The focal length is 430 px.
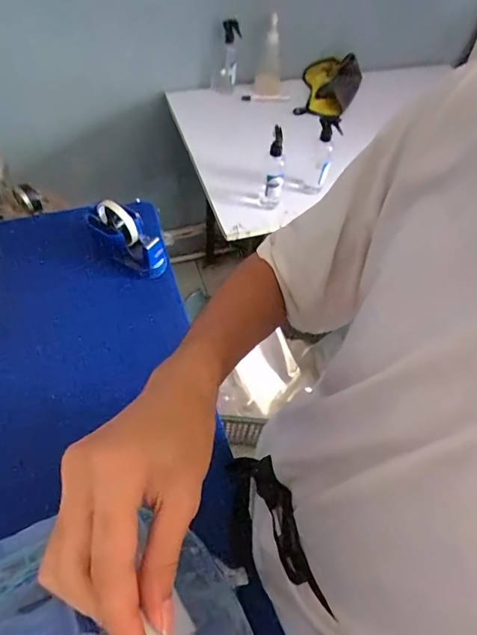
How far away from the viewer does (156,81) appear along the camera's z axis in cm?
112.5

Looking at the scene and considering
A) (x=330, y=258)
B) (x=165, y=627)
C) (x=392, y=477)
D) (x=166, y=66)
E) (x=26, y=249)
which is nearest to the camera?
(x=165, y=627)

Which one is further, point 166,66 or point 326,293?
point 166,66

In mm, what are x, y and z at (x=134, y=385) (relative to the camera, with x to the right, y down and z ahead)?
(-210, 136, 868)

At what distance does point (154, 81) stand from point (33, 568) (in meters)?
1.16

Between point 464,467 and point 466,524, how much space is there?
0.097 ft

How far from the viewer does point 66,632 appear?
0.23 meters

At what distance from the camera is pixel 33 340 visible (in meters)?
0.76

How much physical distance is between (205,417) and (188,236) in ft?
5.30

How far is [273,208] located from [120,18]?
474 millimetres

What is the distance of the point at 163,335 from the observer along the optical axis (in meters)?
0.86

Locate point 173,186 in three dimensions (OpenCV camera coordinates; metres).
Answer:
(-0.254, -0.509, 1.674)

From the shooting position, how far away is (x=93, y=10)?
62.7 cm

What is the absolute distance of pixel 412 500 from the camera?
24.1cm

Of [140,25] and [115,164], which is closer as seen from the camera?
[140,25]

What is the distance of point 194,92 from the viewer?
1.27 m

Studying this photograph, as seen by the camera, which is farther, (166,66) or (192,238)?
(192,238)

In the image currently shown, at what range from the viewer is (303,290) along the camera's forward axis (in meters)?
0.41

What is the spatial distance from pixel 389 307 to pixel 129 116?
1181 millimetres

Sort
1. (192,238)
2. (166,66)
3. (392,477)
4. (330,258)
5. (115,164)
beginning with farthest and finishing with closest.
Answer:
(192,238) → (115,164) → (166,66) → (330,258) → (392,477)

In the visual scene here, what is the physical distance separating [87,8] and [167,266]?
0.39 m

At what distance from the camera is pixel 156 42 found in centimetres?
98.7

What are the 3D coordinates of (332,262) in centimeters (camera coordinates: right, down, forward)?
(7.9, -4.6, 36.2)
